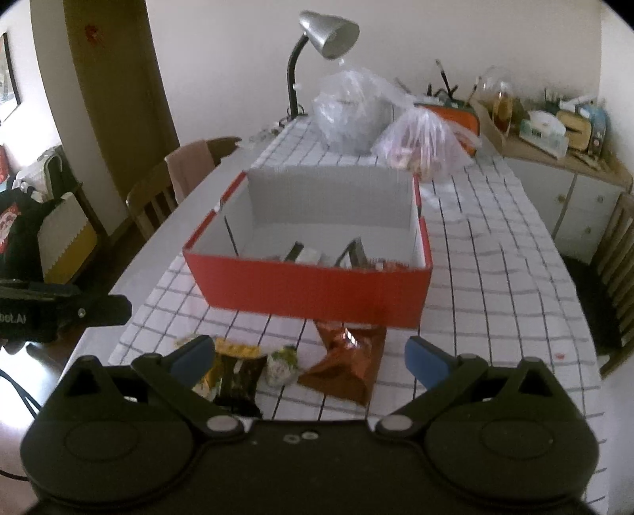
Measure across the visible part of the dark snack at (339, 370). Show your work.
Actual span ≈ 7.2 cm
Opposite edges: (332, 395), (352, 327)
Span in the image = √((352 - 332)² + (395 - 327)²) = 71 px
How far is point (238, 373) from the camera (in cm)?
29.2
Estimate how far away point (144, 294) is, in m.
0.436
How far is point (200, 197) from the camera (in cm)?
64.7
